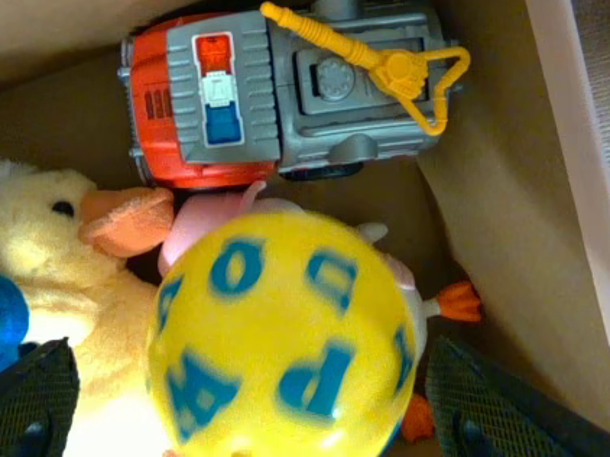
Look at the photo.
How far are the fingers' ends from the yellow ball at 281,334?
0.9 cm.
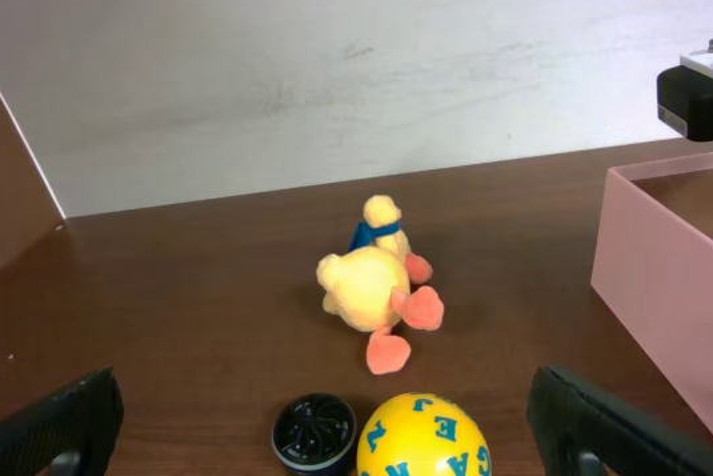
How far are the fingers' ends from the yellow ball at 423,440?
13.8 cm.
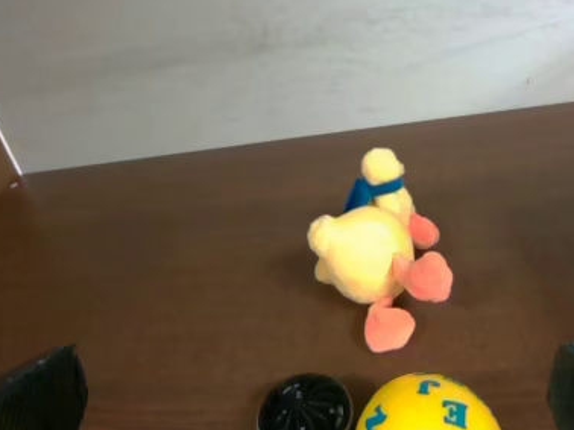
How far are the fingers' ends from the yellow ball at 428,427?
13.8 cm.
